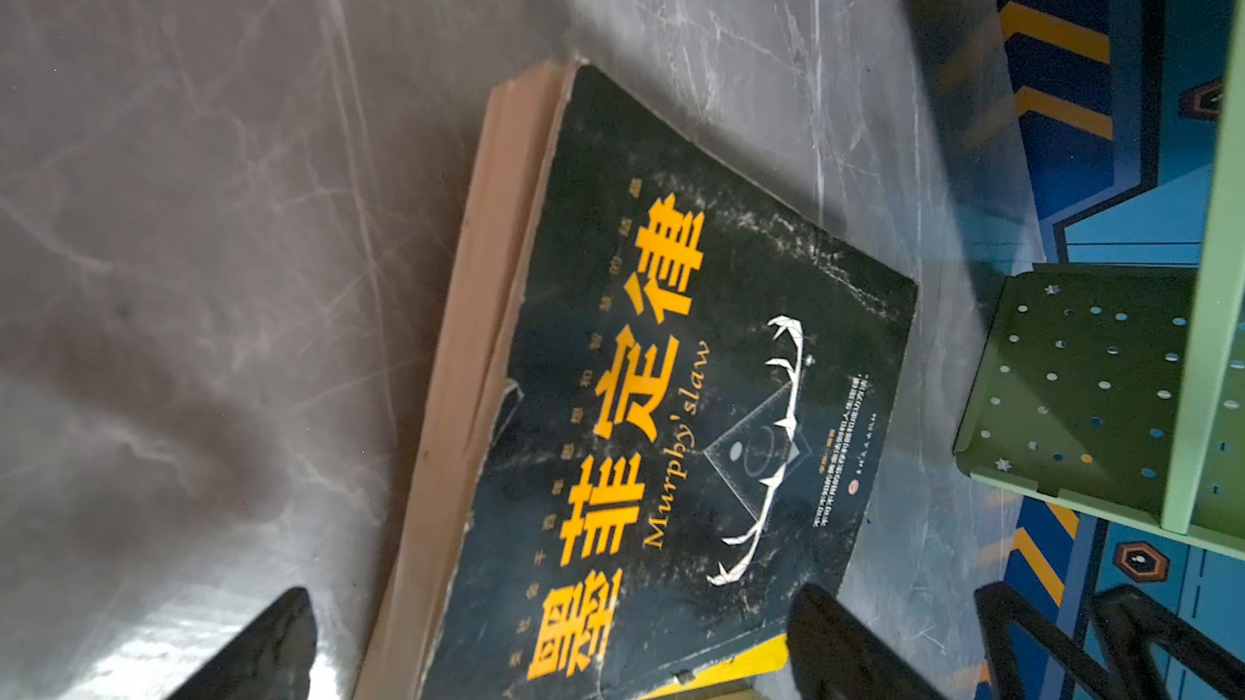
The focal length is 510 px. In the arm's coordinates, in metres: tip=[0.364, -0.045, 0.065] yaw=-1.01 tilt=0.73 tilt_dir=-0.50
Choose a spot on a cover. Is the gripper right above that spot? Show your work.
Cover: pixel (676, 481)
Where the gripper would land: (492, 567)
Error right in the picture ~ 0.066 m
Error up in the picture ~ 0.000 m
Picture right, in the arm's axes = (cos(yaw), sin(yaw)) = (cos(-1.01), sin(-1.01)) = (0.532, -0.847)
Picture up, in the arm's axes = (-sin(yaw), cos(yaw)) = (0.847, 0.532)
Move = error right * picture right + error up * picture up = 0.066 * (0.532, -0.847) + 0.000 * (0.847, 0.532) = (0.035, -0.056) m
Target = tip + move = (0.364, -0.045) + (0.035, -0.056) = (0.399, -0.101) m
Distance to move = sqrt(0.035**2 + (-0.056)**2) = 0.066 m
Lined up (within 0.02 m)? 0.066 >= 0.02, so no
